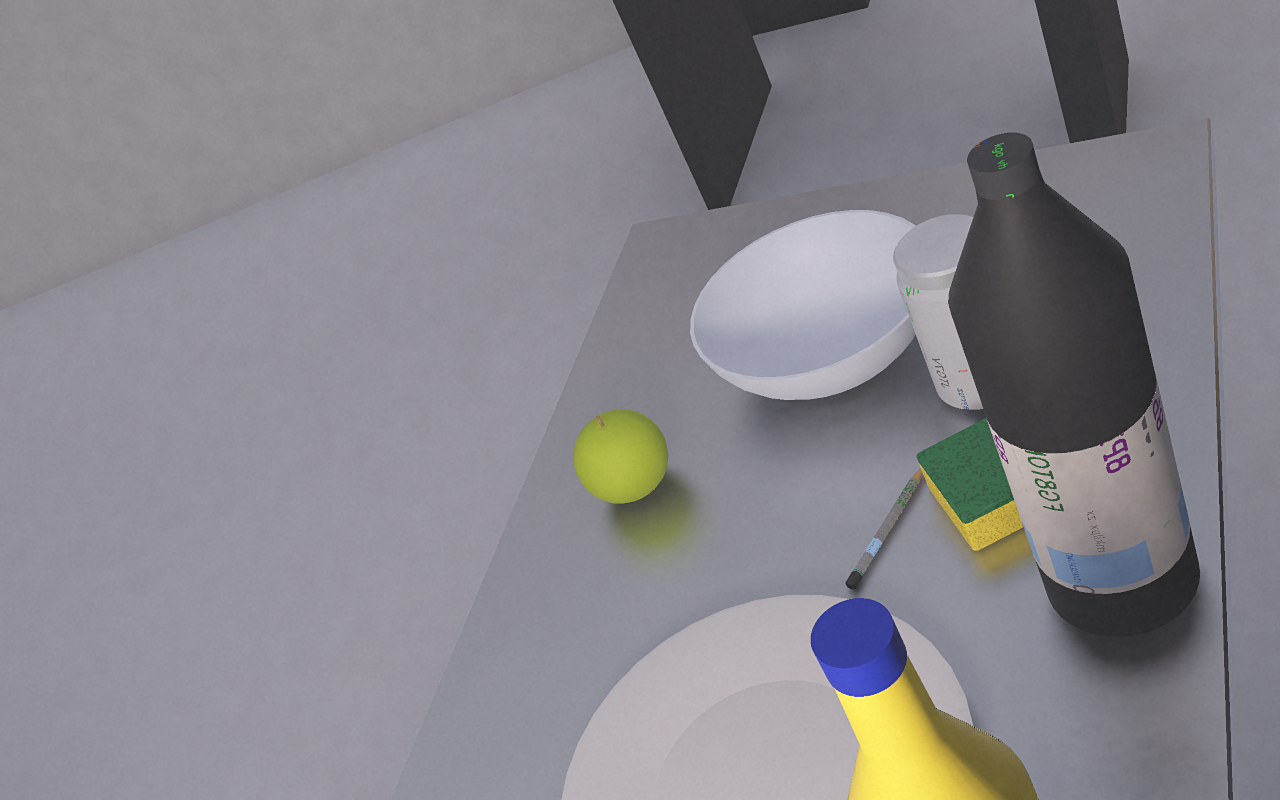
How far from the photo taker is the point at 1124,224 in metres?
1.04

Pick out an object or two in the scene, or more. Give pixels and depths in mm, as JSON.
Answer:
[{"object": "bottle", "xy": [1072, 399], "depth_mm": 668}, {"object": "pencil", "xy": [883, 531], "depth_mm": 906}]

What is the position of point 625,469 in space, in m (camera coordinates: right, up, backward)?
(-0.011, -0.050, -0.994)

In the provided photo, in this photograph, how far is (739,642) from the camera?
2.880 ft

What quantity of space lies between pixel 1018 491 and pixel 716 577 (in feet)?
0.86

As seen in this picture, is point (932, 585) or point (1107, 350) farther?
point (932, 585)

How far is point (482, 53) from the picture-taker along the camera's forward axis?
3085 millimetres

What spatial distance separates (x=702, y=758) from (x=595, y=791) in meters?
0.07

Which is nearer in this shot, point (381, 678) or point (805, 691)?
point (805, 691)

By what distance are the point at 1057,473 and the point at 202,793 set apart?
1.53 m

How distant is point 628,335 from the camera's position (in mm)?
1198

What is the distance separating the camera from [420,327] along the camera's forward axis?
101.05 inches

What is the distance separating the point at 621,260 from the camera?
1291 mm

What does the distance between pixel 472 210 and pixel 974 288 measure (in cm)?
224.8

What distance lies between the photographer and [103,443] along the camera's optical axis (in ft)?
8.97

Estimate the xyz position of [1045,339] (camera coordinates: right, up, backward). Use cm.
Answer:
(19.1, 2.8, -64.5)

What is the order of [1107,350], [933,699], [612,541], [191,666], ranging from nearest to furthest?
1. [1107,350]
2. [933,699]
3. [612,541]
4. [191,666]

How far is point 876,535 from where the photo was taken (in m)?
0.91
